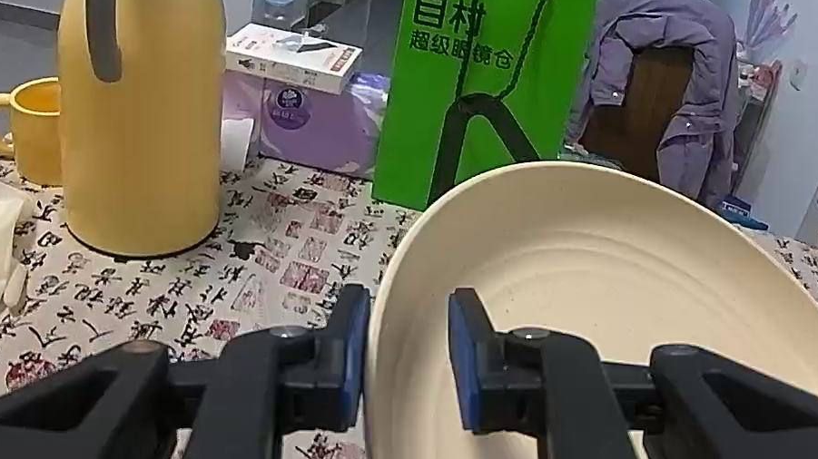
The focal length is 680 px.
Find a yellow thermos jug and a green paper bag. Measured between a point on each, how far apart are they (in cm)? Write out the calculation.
Yellow thermos jug: at (141, 29), depth ≈ 44.6 cm
Green paper bag: at (453, 123), depth ≈ 63.7 cm
Difference across the image ≈ 23.7 cm
Depth difference = 63.7 - 44.6 = 19.1 cm
Total distance = sqrt(difference across the image^2 + depth difference^2) = sqrt(23.7^2 + 19.1^2) = 30.4 cm
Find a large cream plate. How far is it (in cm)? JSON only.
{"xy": [599, 254], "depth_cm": 21.4}
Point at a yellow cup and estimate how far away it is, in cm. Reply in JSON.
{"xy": [30, 143], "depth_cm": 56.7}
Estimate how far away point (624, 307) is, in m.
0.202
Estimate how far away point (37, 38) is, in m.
2.962
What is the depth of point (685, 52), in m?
1.218
